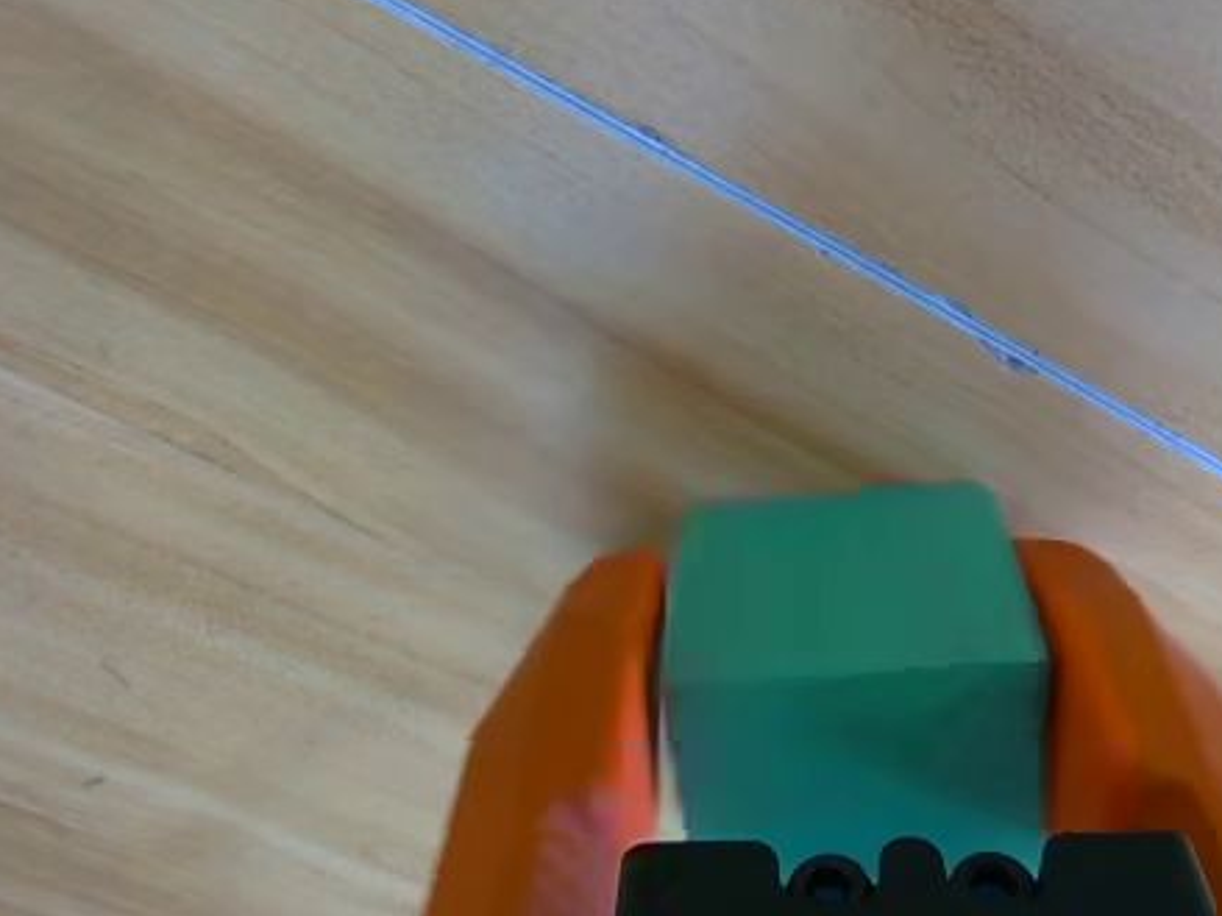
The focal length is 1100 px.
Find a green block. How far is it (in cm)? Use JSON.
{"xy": [855, 658], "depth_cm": 11.7}
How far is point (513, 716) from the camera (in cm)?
10.9
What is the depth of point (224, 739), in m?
0.170
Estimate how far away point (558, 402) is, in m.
0.142
